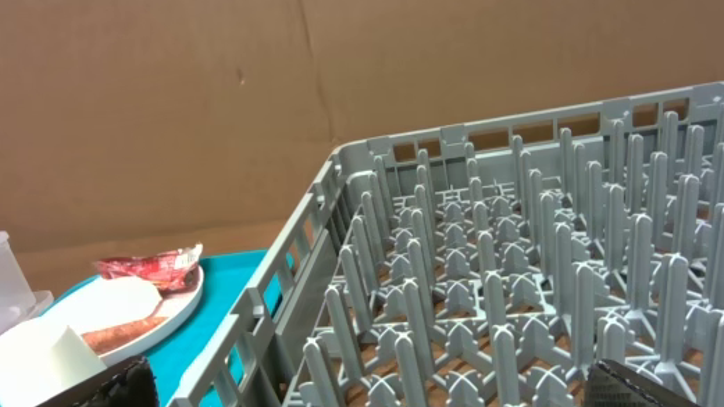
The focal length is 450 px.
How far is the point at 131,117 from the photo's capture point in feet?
2.144

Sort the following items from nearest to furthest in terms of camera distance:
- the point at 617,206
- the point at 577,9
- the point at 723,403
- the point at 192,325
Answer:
the point at 723,403, the point at 617,206, the point at 192,325, the point at 577,9

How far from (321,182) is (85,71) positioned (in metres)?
0.408

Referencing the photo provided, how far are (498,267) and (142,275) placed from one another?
0.388 m

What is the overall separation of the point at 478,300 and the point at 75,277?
578mm

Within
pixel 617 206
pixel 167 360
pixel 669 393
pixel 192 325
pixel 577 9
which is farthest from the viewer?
pixel 577 9

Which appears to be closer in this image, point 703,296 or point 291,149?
point 703,296

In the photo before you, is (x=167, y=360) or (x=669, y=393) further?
(x=167, y=360)

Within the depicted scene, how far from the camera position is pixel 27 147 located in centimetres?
70.8

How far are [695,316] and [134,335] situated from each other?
467 mm

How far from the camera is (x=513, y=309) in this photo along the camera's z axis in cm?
36.9

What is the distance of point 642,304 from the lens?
326mm

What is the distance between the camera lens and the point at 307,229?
467 millimetres

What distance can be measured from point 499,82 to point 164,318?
1.524 ft

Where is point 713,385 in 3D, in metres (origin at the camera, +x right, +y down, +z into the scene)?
(0.179, 0.093, 0.222)

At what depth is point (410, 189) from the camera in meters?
0.604

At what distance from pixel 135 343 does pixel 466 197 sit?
0.402 meters

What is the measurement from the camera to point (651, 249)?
1.023ft

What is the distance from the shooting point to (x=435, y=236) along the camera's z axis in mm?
494

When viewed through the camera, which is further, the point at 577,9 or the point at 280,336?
the point at 577,9

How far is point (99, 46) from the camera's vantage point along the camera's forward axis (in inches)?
24.27

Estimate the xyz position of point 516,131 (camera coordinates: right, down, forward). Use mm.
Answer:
(192, -90, 560)

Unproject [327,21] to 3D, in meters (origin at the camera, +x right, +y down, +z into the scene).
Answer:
(-0.042, -0.222, 0.557)
